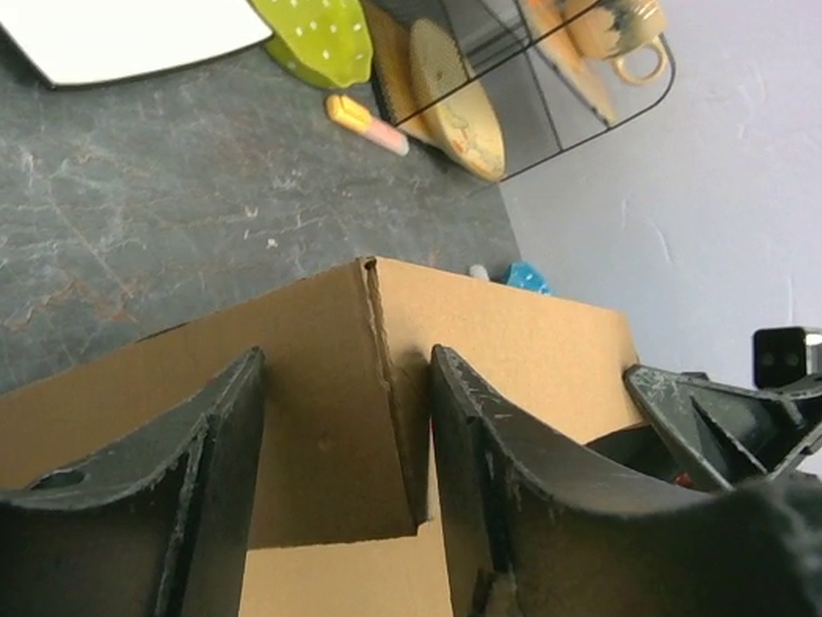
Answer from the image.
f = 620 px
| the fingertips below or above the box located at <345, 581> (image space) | above |
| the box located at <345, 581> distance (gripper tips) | 25 centimeters |
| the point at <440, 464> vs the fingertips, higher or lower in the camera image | lower |
